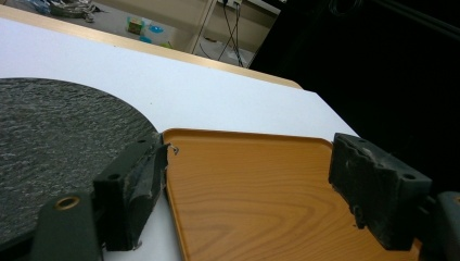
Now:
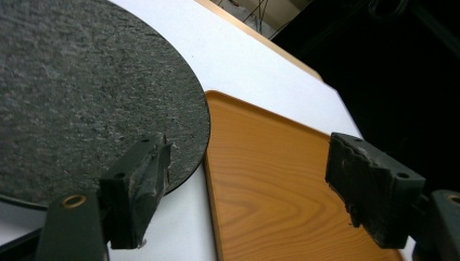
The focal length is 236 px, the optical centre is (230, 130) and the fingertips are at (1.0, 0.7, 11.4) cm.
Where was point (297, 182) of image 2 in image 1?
[278, 192]
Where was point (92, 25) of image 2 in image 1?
[45, 104]
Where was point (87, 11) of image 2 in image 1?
[39, 94]
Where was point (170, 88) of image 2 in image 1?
[126, 138]
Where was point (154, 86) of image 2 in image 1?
[110, 140]
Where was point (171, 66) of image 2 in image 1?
[125, 119]
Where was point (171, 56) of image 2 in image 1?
[124, 109]
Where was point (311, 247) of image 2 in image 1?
[301, 254]
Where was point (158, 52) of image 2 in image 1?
[111, 110]
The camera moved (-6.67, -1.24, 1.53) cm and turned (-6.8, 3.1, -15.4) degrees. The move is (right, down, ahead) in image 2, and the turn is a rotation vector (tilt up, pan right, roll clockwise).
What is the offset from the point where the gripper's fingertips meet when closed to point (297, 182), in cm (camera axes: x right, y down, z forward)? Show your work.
Match in image 1: (278, 192)
Lens distortion: small
Without the rotation = (278, 192) rotated by (6.8, -3.1, 15.4) degrees = (250, 171)
Disparity in x = 250 − 297 = -47 px
Pixels from centre = 250 − 230 = 20 px
Depth = (focal length × move right − pixels from centre × move ahead) ÷ disparity = (236 × (-6.67) − 20 × 1.53) ÷ (-47) = (-1574.12 − 30.6) ÷ (-47) = -1604.72 ÷ (-47) = 34.1 cm
Right of the camera = (x − centre x) × depth ÷ focal length = (297 − 230) × 34.1 ÷ 236 = 9.7 cm
Down from the camera = (y − centre y) × depth ÷ focal length = (182 − 130) × 34.1 ÷ 236 = 7.5 cm
Offset = (right, down, depth) − fingertips = (9.7, 7.5, 34.1) − (1.0, 0.7, 11.4) = (8.7, 6.8, 22.7) cm
If I closed now, would that point be between the fingertips? no
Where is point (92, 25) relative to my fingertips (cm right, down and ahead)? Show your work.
Match in image 1: (45, 104)
Lens distortion: small
Without the rotation = (45, 104) rotated by (6.8, -3.1, 15.4) degrees = (35, 19)
Disparity in x = 35 − 92 = -57 px
Pixels from centre = 35 − 230 = -195 px
Depth = (focal length × move right − pixels from centre × move ahead) ÷ disparity = (236 × (-6.67) − (-195) × 1.53) ÷ (-57) = (-1574.12 − (-298.35)) ÷ (-57) = -1275.77 ÷ (-57) = 22.4 cm
Right of the camera = (x − centre x) × depth ÷ focal length = (92 − 230) × 22.4 ÷ 236 = -13.1 cm
Down from the camera = (y − centre y) × depth ÷ focal length = (25 − 130) × 22.4 ÷ 236 = -10.0 cm
Offset = (right, down, depth) − fingertips = (-13.1, -10.0, 22.4) − (1.0, 0.7, 11.4) = (-14.1, -10.7, 11.0) cm
If I closed now, would that point be between the fingertips? no
